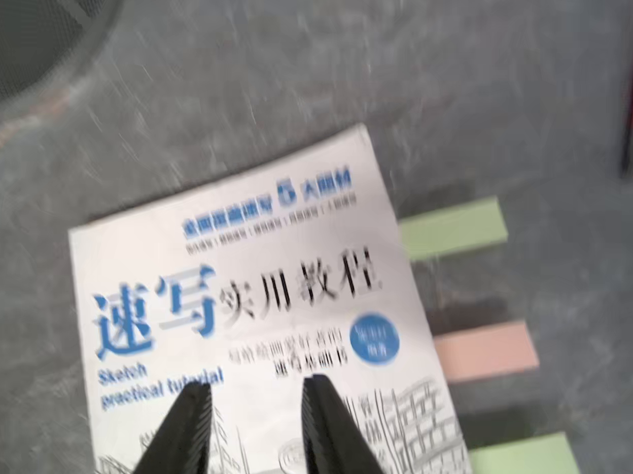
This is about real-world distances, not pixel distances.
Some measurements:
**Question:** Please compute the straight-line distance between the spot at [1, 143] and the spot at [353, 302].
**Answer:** 27.9 cm

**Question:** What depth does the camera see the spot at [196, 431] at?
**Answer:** 7.5 cm

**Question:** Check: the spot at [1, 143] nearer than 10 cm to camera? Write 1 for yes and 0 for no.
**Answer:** 0

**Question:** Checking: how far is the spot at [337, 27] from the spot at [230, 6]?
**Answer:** 7.9 cm

